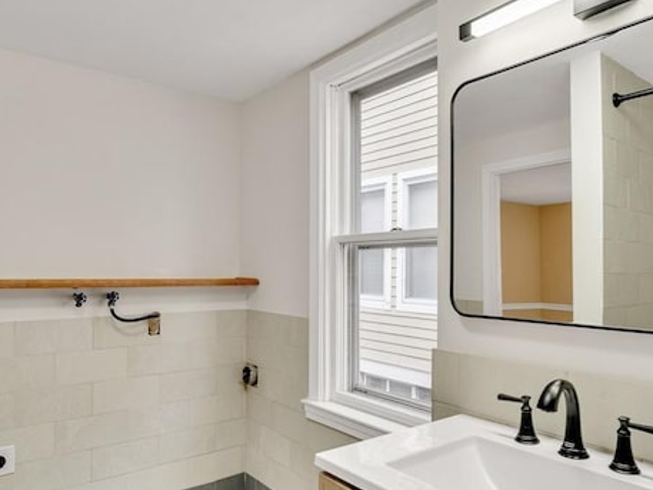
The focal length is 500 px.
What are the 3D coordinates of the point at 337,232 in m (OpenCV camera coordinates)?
(0.06, -0.06, 2.41)

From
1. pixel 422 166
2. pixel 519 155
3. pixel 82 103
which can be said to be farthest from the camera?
pixel 82 103

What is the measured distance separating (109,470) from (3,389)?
0.63 m

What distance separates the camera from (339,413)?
2176 millimetres

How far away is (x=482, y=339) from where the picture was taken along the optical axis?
1.50 metres

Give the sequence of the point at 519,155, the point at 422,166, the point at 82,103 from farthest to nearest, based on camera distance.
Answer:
the point at 82,103 > the point at 422,166 > the point at 519,155

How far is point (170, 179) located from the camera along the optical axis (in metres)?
2.79

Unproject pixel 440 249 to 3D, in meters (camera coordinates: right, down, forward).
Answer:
(0.38, 0.01, 1.65)

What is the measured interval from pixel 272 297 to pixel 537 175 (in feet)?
5.53

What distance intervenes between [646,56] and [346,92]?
144 cm

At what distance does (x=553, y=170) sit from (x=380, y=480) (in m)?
0.91

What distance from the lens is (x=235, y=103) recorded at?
3.03 metres

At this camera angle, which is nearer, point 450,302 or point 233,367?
point 450,302

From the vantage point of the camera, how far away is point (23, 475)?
2256mm

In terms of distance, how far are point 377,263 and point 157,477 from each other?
5.23 ft

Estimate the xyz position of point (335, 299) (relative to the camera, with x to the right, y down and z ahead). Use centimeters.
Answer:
(4, 26, 238)

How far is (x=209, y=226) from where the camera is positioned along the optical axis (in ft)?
9.54

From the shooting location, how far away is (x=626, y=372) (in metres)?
1.16

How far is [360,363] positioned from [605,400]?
4.33 feet

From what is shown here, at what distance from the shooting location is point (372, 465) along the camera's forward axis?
112 cm

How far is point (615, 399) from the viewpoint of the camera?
1158mm

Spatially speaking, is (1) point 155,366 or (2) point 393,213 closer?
(2) point 393,213

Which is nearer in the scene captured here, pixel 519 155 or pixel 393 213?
pixel 519 155
